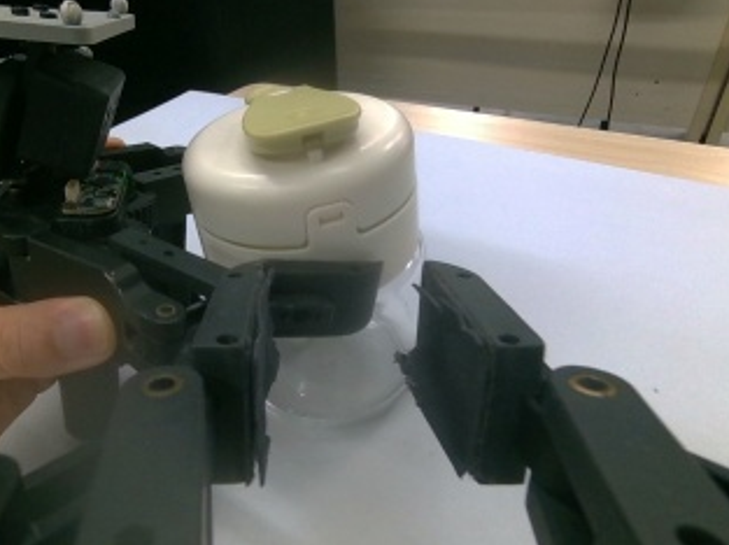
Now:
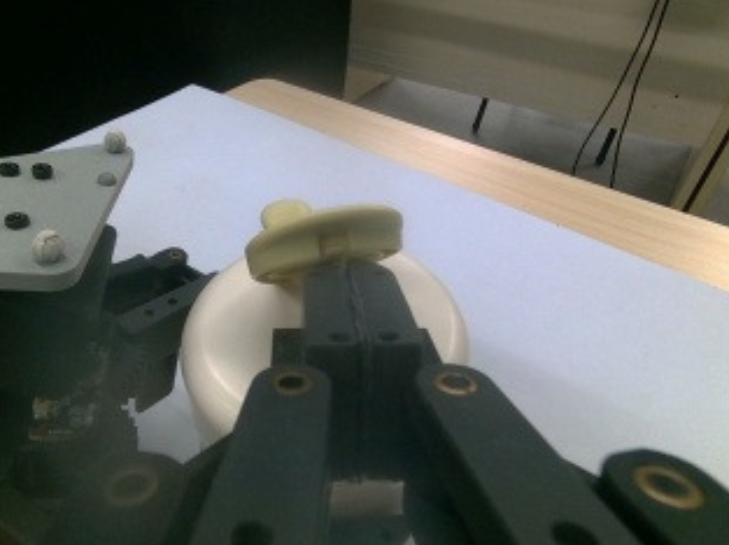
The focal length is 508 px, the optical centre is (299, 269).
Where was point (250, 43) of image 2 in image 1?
[243, 71]
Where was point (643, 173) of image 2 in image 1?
hidden
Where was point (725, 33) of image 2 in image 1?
[692, 17]
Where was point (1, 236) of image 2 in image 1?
[37, 20]
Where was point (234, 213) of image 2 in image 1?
hidden
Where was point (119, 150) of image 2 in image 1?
[122, 10]
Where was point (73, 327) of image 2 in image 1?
[93, 102]
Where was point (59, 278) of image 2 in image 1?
[79, 31]
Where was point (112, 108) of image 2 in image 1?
hidden
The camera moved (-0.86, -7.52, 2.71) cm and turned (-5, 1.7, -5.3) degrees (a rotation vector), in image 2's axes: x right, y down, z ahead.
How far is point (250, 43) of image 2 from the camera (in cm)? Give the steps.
Same point in image 1: (243, 71)
Lens distortion: small
With the camera's turn undone = (243, 71) rotated by (5, -1.7, 5.3) degrees = (247, 12)
Shift in y = 12 − 43 = -31 px
Pixels from centre = 12 − 269 = -257 px
Depth = (focal length × move down − pixels from centre × move ahead) ÷ shift = (508 × (-7.52) − (-257) × 2.71) ÷ (-31) = (-3820.16 − (-696.47)) ÷ (-31) = -3123.69 ÷ (-31) = 100.8 cm
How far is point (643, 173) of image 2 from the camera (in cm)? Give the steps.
Same point in image 1: hidden, so can't triangulate
Depth ≈ 149.2 cm
